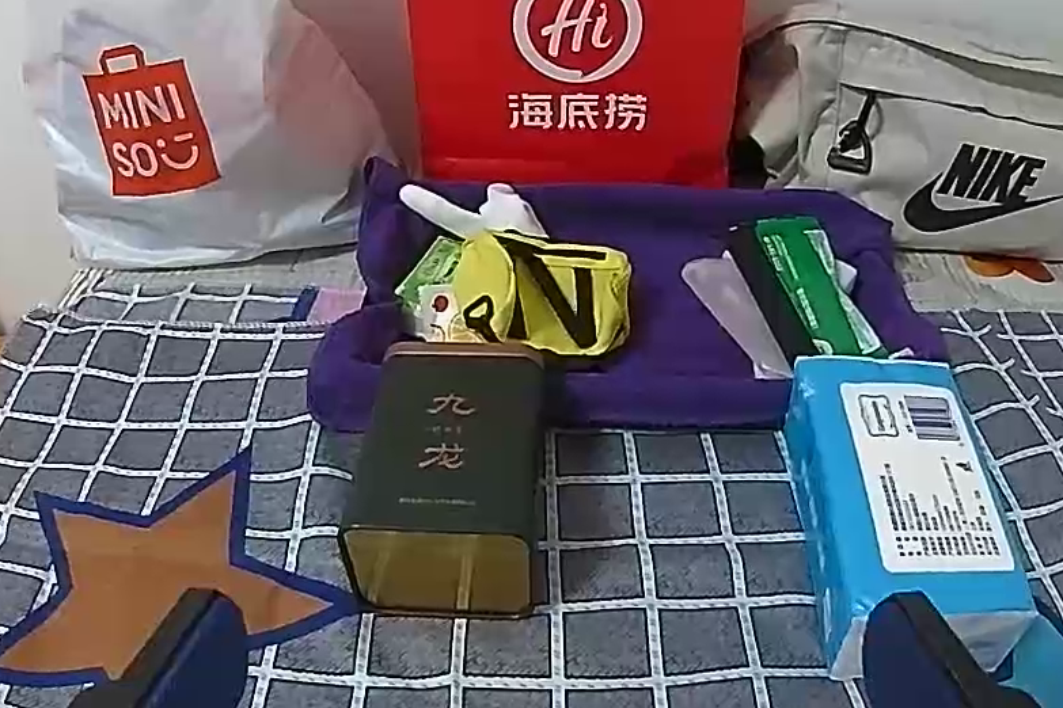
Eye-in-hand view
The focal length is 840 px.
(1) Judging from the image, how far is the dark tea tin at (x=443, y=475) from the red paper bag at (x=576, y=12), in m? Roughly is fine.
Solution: About 0.33 m.
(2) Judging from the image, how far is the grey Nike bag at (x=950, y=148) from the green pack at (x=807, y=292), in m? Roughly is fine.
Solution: About 0.19 m.
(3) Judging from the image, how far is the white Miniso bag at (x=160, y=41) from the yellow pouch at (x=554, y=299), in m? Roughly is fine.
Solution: About 0.28 m.
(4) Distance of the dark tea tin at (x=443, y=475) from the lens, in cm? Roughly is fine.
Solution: About 34 cm.
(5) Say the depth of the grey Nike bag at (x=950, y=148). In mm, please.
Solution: Looks like 551 mm.
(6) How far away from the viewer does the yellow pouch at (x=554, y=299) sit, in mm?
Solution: Close to 479 mm.
